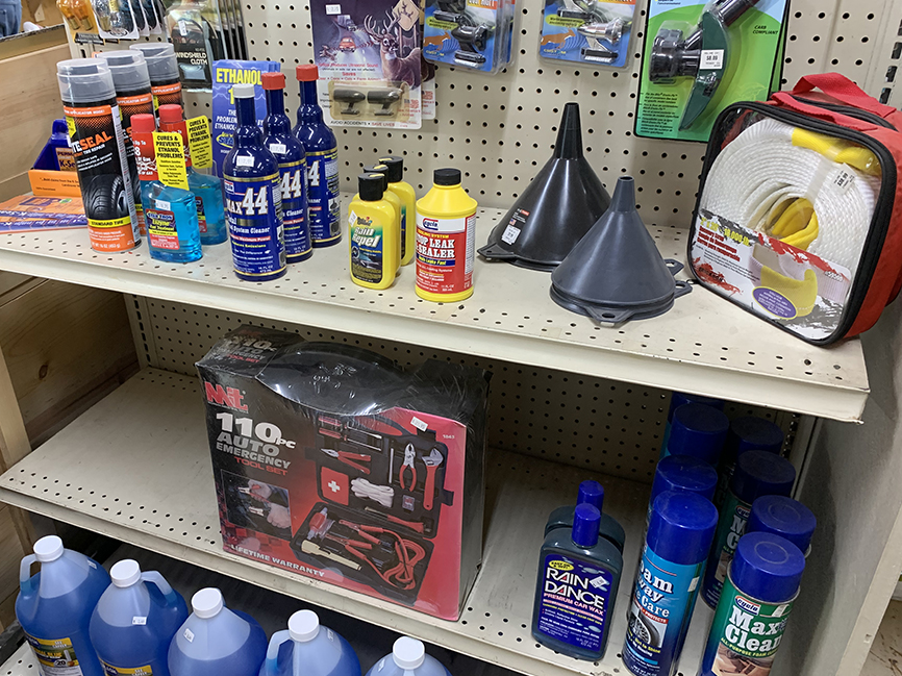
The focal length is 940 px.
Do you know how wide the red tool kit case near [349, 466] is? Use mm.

346

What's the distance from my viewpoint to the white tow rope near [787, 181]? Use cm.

104.2

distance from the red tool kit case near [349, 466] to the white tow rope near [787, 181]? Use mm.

641

